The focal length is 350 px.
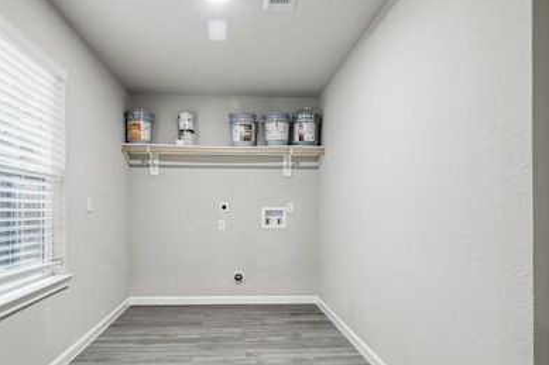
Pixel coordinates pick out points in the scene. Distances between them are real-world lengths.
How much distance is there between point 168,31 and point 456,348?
101 inches

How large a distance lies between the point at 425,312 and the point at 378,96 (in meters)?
1.38

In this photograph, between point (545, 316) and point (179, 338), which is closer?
point (545, 316)

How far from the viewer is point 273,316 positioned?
11.2 ft

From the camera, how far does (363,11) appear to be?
240 centimetres

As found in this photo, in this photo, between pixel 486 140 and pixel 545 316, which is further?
pixel 486 140

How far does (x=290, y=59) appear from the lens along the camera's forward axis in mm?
3080

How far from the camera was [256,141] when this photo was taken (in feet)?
12.8

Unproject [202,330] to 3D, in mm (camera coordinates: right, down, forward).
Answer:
(-639, 1296, 2935)

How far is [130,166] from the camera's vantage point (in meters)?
3.76

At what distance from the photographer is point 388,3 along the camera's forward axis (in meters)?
2.27

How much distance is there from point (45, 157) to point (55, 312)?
988 millimetres

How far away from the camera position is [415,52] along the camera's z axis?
1.97m

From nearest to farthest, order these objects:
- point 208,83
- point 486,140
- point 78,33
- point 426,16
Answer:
point 486,140, point 426,16, point 78,33, point 208,83

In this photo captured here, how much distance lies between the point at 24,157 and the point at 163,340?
1701 millimetres

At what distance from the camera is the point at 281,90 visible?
3863 millimetres

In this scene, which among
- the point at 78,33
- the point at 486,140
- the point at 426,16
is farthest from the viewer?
the point at 78,33

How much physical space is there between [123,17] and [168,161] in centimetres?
173

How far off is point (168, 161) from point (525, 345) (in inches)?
134

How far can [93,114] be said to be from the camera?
9.22 feet

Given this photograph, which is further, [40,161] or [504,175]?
[40,161]

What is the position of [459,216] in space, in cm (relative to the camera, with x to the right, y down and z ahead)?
(78, 15, 157)

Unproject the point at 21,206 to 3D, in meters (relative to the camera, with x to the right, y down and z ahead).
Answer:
(-1.46, 0.14, 1.90)
